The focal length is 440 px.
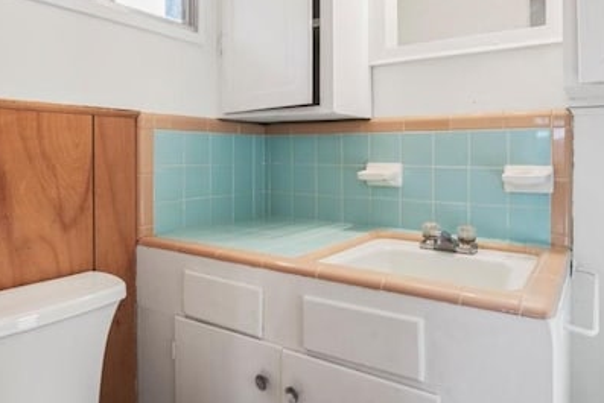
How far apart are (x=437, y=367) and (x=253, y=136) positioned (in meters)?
1.33

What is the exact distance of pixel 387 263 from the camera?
1.42 metres

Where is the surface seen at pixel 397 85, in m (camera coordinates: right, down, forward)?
(0.36, -0.44, 1.60)

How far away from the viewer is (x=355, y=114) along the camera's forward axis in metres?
1.59

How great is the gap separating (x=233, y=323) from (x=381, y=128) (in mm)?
874

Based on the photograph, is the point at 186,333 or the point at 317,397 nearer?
the point at 317,397

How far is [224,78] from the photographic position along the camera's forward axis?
175 cm

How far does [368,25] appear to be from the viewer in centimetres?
162

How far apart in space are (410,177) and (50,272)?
3.86 feet

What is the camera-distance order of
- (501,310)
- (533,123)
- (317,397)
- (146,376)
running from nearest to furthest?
1. (501,310)
2. (317,397)
3. (533,123)
4. (146,376)

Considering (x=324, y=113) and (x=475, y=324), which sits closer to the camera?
(x=475, y=324)

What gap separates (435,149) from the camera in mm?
1510

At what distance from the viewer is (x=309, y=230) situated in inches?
63.7

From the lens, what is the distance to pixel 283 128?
1.95 m

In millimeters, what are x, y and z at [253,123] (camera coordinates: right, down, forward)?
(-211, -351, 1955)

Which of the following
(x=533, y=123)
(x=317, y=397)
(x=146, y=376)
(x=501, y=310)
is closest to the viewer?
(x=501, y=310)

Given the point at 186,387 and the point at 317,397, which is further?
the point at 186,387

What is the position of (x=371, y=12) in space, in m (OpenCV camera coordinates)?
(0.27, -0.72, 1.61)

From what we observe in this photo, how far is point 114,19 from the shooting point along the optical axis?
1.42m

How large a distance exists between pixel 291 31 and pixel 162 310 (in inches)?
40.5

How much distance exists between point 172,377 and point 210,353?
21cm

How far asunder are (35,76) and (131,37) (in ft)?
1.14

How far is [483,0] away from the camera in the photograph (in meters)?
1.38
